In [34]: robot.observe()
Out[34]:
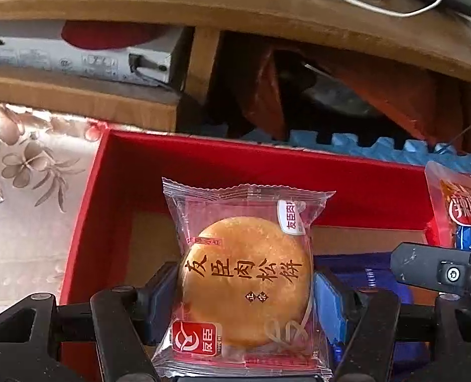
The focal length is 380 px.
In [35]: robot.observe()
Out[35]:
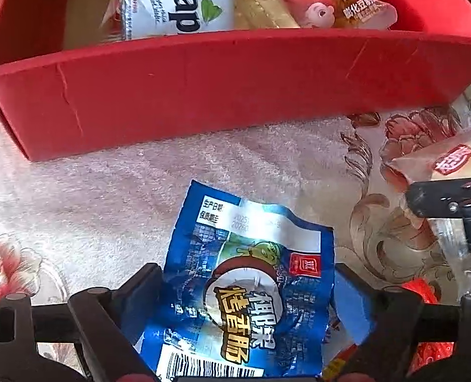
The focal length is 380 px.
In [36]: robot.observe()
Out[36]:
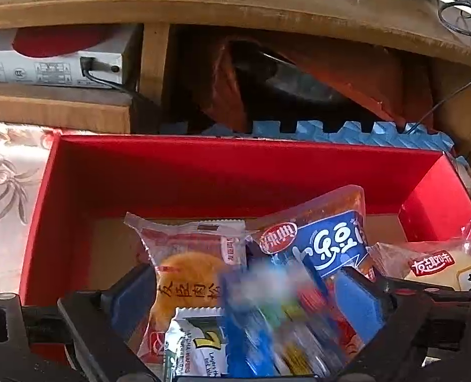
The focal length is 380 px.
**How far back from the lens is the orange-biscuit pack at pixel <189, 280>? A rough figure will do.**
19 cm

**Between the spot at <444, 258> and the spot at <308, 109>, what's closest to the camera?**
the spot at <444, 258>

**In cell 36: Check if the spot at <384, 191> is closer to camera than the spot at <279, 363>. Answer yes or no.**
no

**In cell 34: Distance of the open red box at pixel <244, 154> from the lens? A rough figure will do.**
24 cm

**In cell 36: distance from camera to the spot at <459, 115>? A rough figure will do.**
46 cm

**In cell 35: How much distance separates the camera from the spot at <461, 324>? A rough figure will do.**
7 cm

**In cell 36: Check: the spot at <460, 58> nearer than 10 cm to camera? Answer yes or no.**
no

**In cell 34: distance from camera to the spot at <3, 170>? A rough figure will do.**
27 cm

